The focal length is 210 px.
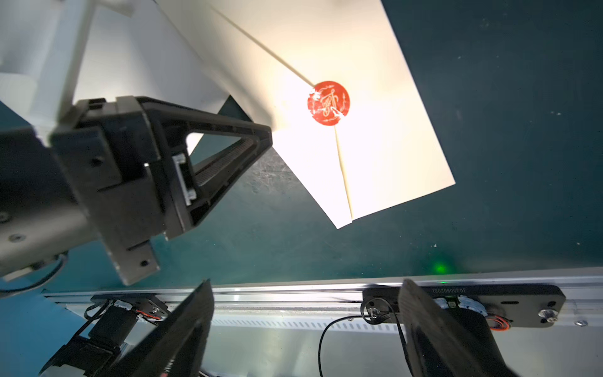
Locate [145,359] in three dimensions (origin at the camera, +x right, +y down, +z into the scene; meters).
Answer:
(-0.045, 0.050, 0.061)

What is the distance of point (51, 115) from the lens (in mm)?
85

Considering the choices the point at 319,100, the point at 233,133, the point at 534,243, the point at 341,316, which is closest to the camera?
the point at 233,133

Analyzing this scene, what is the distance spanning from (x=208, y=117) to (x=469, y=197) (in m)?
0.21

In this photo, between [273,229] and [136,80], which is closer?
[136,80]

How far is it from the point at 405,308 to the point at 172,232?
0.368 feet

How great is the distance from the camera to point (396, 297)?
10.39 inches

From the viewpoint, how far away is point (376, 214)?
0.20 meters

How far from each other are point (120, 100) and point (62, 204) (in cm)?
4.9

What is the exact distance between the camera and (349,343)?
0.38 meters

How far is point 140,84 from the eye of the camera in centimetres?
17.2

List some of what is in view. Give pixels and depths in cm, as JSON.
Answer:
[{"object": "envelope", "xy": [391, 146], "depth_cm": 16.5}, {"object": "seal", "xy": [328, 103], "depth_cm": 15.5}]

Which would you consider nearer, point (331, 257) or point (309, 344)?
point (331, 257)

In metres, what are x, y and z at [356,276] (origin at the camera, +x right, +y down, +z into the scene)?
(0.069, 0.118, 0.267)

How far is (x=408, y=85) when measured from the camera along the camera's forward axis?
14.0 centimetres

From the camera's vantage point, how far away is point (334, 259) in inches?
10.10

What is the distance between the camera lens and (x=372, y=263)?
24.8 centimetres

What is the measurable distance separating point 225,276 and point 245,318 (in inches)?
5.01
